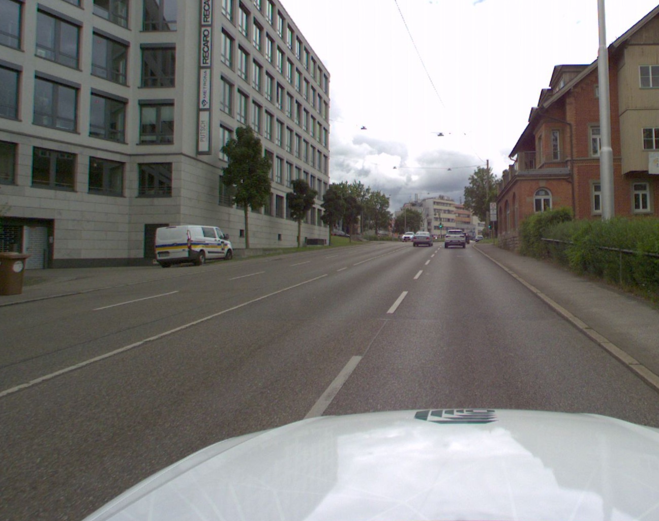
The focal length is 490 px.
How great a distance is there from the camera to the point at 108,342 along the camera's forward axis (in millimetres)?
7766

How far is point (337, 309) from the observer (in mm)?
9609

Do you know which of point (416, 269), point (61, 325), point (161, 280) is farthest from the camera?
point (161, 280)

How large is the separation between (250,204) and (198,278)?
16.8 metres

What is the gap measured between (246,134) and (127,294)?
22.1 meters

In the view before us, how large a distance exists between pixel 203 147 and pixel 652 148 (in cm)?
2684

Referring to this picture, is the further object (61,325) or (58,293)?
(58,293)

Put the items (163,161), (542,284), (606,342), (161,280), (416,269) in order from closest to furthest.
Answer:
(606,342) < (542,284) < (416,269) < (161,280) < (163,161)

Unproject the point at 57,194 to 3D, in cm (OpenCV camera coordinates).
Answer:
(-1333, -347, 2914)

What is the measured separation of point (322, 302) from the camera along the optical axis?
34.5ft

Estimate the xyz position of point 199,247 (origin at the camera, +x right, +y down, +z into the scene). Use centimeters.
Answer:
(-594, -73, 2633)

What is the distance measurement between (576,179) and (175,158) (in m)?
23.5

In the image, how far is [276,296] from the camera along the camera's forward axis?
11.7 metres

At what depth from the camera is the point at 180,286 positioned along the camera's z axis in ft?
52.9

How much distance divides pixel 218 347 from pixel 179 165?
86.7 ft

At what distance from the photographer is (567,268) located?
15.4m

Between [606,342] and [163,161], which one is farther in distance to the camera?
[163,161]

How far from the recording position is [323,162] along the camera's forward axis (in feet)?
203

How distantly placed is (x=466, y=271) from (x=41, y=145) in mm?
22895

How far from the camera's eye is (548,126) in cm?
2679

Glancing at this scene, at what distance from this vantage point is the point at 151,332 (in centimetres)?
827

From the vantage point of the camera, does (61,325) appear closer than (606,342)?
No

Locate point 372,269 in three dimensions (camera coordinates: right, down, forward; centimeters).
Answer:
(173, 33, 1874)
